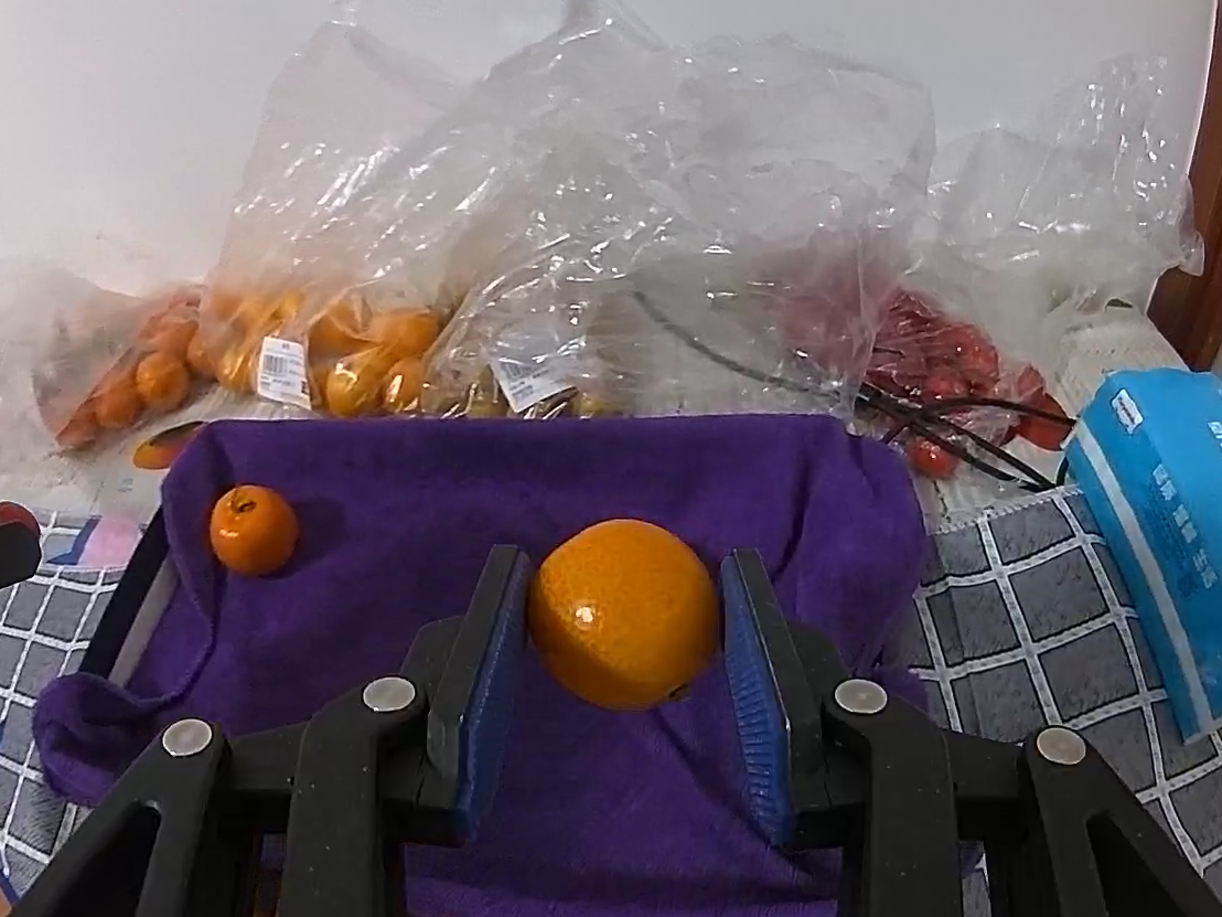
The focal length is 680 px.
Would turning the camera right reduce the error in centring the blue tissue pack near 1191,502?
yes
In a depth visualization where nearer surfaces are drawn brighter, which would appear brighter, the large orange near 621,611 or the blue tissue pack near 1191,502?
the large orange
Taking x as the pixel column, increasing rightward, which object would argmin over x return: the blue tissue pack near 1191,502 or the large orange near 621,611?
the large orange
Were the two exactly the same model, which would appear tinier in this gripper's view, the large orange near 621,611 or the blue tissue pack near 1191,502?
the blue tissue pack
